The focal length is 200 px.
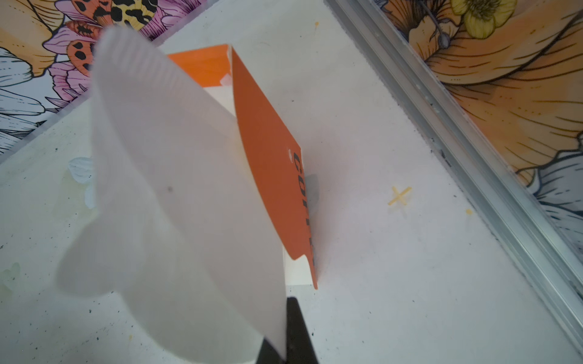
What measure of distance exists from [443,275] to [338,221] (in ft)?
0.308

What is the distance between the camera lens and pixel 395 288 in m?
0.176

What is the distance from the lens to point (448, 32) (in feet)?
0.668

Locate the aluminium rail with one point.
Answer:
[442, 126]

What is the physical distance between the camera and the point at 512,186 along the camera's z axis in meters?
0.203

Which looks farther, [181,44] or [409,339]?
[181,44]

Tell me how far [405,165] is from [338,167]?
0.198ft

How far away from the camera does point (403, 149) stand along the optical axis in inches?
7.60

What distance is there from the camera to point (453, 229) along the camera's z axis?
174 mm

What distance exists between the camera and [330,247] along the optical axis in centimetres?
19.2

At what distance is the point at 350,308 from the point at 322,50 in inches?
9.83

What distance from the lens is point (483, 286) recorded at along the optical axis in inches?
6.42

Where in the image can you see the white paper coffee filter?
(176,189)

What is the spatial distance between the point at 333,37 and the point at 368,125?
107 millimetres

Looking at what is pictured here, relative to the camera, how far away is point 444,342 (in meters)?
0.162

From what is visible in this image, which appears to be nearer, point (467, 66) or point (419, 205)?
point (419, 205)

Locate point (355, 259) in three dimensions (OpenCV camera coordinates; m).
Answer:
(0.063, 0.057, 0.186)

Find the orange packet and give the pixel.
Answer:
(267,163)

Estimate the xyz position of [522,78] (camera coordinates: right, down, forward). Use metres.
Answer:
(0.193, -0.087, 0.167)

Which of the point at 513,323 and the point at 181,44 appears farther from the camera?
the point at 181,44
